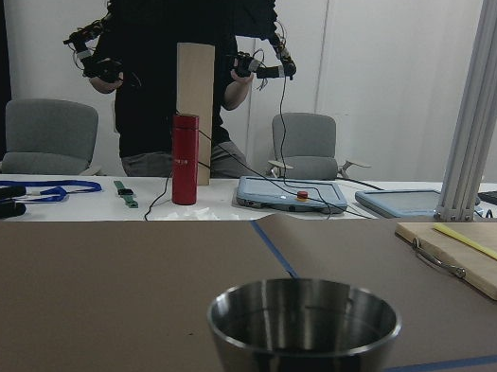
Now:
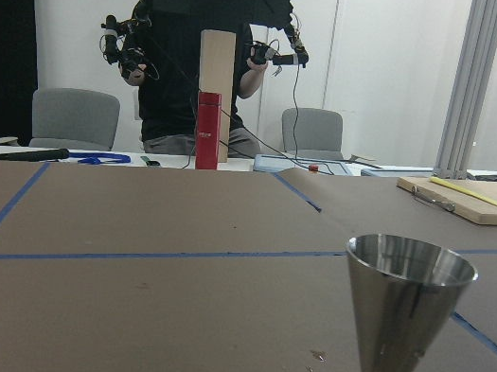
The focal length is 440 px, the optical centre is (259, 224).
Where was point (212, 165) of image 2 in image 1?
[190, 195]
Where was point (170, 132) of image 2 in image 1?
[150, 149]
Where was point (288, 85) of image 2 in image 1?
[278, 89]
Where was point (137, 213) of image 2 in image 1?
[68, 314]
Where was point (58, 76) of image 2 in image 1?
[33, 85]
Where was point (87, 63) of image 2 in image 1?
[64, 71]
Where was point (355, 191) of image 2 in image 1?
[347, 248]
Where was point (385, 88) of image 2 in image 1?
[380, 89]
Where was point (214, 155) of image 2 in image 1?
[192, 183]
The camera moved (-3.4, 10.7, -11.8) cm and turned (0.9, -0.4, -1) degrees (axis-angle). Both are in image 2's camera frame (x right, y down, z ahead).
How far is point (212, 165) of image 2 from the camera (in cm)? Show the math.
Match in image 1: (190, 195)
Lens distortion: small
Without the rotation = (190, 195) rotated by (-0.9, 0.4, 1) degrees = (194, 201)
Parallax in y = 201 - 165 = 36 px
Pixels from centre = 201 - 224 = -23 px
Depth = (focal length * move down - pixels from centre * move ahead) / parallax = (440 * 10.7 - (-23) * (-11.8)) / 36 = (4708 - 271.4) / 36 = 4436.6 / 36 = 123.2 cm
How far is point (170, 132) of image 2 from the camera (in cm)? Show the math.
Match in image 1: (150, 149)
Lens distortion: small
Without the rotation = (150, 149) rotated by (-0.9, 0.4, 1) degrees = (155, 154)
Parallax in y = 154 - 132 = 22 px
Pixels from centre = 154 - 224 = -70 px
Depth = (focal length * move down - pixels from centre * move ahead) / parallax = (440 * 10.7 - (-70) * (-11.8)) / 22 = (4708 - 826) / 22 = 3882 / 22 = 176.5 cm
